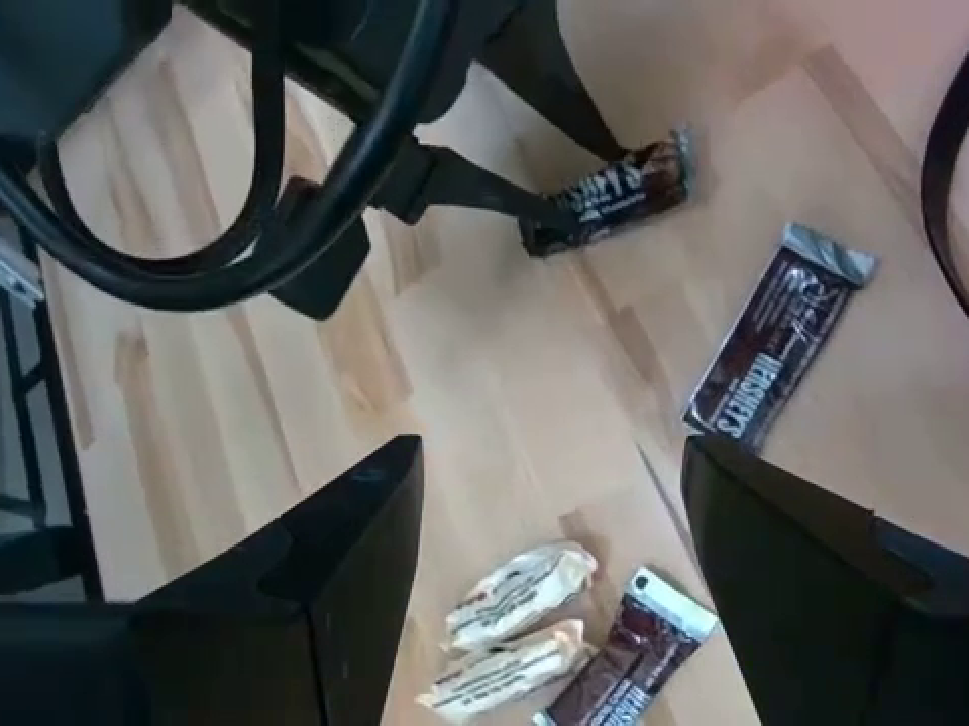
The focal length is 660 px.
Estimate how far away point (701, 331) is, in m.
0.249
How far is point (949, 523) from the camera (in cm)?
20.6
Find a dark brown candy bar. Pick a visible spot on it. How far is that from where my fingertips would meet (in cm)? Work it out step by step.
Where the fingertips would meet: at (571, 471), depth: about 10.9 cm
Dark brown candy bar: at (818, 271), depth: about 22.3 cm
Ahead = object depth - fingertip depth = 22.3 - 10.9 = 11.4 cm
Right of the fingertips: about 9.6 cm
Down from the fingertips: about -4.9 cm
Total distance = sqrt(ahead^2 + right^2 + down^2) = sqrt(11.4^2 + 9.6^2 + (-4.9)^2) = 15.7 cm
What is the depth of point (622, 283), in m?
0.266
